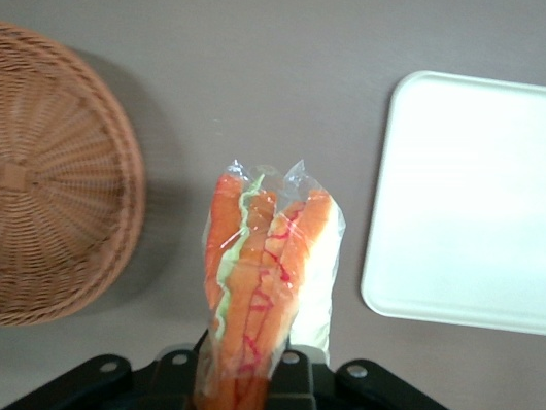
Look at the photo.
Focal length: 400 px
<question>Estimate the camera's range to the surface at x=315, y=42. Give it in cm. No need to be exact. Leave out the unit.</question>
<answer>40</answer>
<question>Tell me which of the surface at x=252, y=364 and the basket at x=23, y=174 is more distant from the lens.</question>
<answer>basket at x=23, y=174</answer>
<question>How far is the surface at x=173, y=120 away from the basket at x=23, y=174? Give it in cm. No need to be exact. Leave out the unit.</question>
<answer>16</answer>
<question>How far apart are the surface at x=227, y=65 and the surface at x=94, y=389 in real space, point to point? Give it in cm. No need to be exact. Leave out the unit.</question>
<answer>36</answer>
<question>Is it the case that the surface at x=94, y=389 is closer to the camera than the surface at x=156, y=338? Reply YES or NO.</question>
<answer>YES.</answer>
